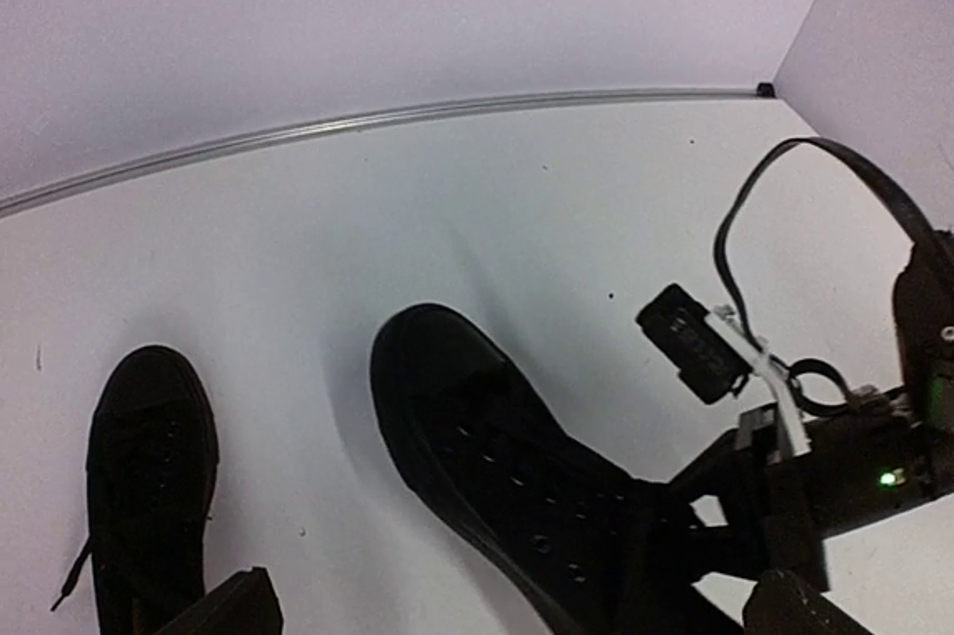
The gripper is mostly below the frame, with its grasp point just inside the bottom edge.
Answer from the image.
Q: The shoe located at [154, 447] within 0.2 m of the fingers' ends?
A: no
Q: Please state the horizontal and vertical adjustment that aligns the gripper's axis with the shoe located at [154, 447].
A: 0.215 m left / 0.101 m down
